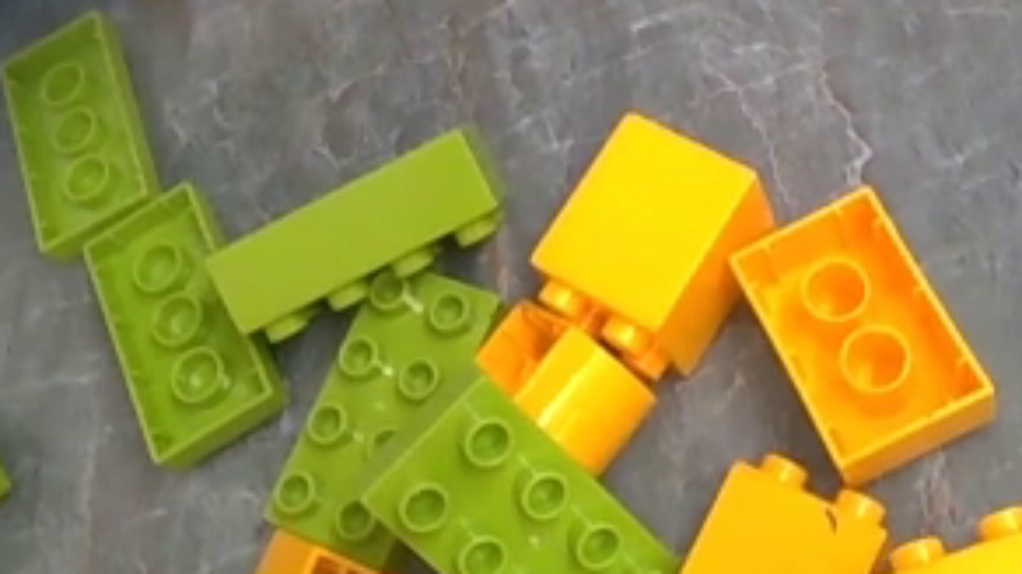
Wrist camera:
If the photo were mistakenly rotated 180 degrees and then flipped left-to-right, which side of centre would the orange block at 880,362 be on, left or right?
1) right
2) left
1
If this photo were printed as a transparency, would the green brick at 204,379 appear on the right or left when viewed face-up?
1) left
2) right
1
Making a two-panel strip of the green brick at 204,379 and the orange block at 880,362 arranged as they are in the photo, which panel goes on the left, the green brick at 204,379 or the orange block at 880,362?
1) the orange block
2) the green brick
2
